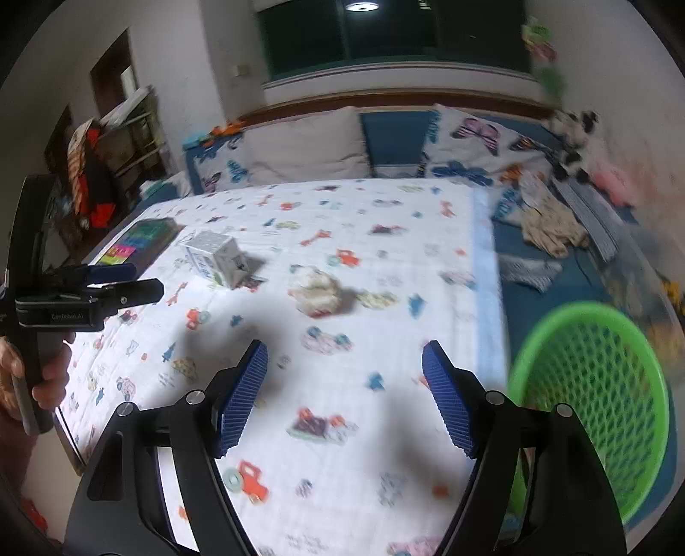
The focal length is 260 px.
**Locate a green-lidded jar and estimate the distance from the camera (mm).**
no green-lidded jar visible

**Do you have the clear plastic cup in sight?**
no

**Where in the image can you see the cartoon-print sheet?**
(343, 428)

